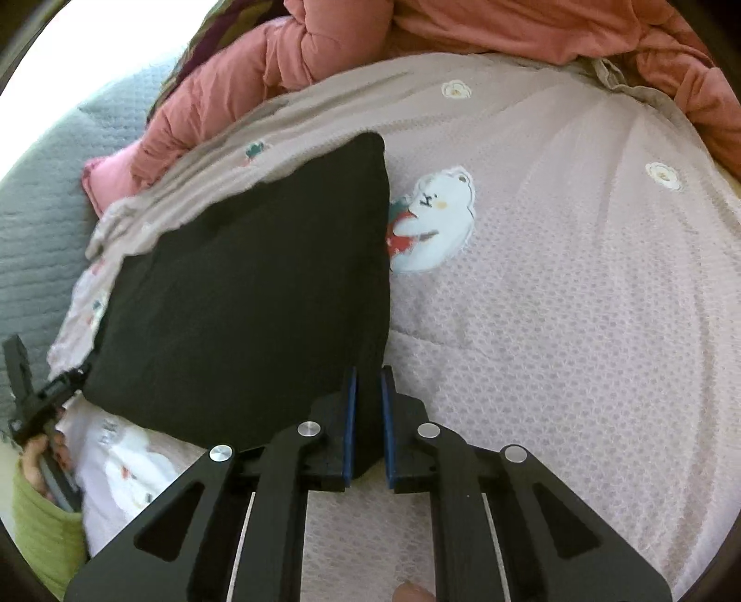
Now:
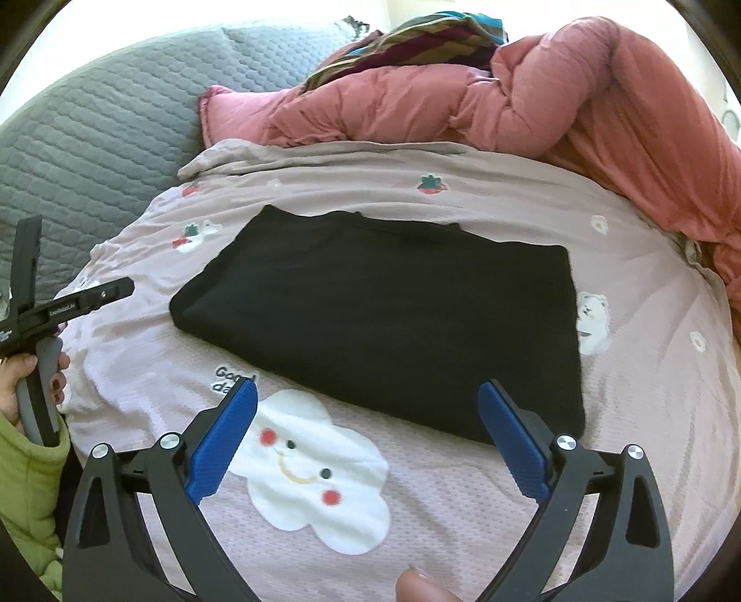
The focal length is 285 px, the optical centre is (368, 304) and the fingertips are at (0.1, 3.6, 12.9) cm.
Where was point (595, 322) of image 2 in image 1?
[448, 210]
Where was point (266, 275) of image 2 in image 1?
[114, 326]
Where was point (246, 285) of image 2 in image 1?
[104, 344]
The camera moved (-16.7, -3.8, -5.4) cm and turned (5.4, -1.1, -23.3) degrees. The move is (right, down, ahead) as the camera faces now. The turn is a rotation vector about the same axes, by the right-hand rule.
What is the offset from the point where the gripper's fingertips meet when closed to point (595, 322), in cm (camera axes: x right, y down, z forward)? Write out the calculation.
Same point in image 1: (448, 210)
Lens distortion: too large to triangulate
Estimated depth ≈ 22.8 cm
Right of the camera ≈ 23.8 cm
Down from the camera ≈ 1.8 cm
Offset = (right, down, depth) - fingertips = (23.8, 1.8, 22.8) - (0.1, 3.6, 12.9) = (23.7, -1.8, 9.9) cm
If I closed now, would that point be between the fingertips? no
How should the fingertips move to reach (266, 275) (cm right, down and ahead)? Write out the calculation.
Same point in image 1: (114, 326)
Lens distortion: too large to triangulate
Estimated depth ≈ 29.0 cm
Right of the camera ≈ -10.8 cm
Down from the camera ≈ -3.2 cm
Offset = (right, down, depth) - fingertips = (-10.8, -3.2, 29.0) - (0.1, 3.6, 12.9) = (-10.9, -6.8, 16.1) cm
If I closed now, would that point be between the fingertips? no
